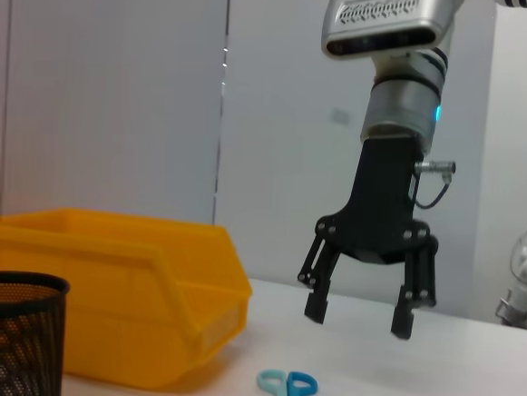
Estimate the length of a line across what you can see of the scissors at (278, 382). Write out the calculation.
Real size ~ 5.3 cm
Edge pixels: (257, 382), (317, 382)
Apparent size = 317 - 257 = 60 px
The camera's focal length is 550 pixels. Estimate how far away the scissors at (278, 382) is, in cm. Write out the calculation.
Distance from the camera = focal length * real size / apparent size = 550 * 5.3 / 60 = 48.6 cm
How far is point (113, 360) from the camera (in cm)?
45.7
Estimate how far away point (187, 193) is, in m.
0.846
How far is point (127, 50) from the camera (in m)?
0.682
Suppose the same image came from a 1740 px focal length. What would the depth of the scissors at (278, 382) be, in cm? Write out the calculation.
Distance from the camera = focal length * real size / apparent size = 1740 * 5.3 / 60 = 153.7 cm
